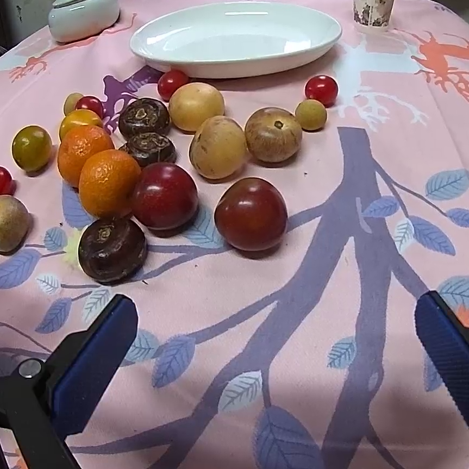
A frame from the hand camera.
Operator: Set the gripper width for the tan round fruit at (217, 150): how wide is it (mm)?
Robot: 39 mm
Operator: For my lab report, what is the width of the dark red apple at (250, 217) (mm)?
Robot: 38 mm
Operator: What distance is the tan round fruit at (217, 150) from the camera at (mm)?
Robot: 205 mm
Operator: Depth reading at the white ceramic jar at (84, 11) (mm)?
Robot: 427 mm
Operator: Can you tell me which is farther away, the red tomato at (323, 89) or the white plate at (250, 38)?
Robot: the white plate
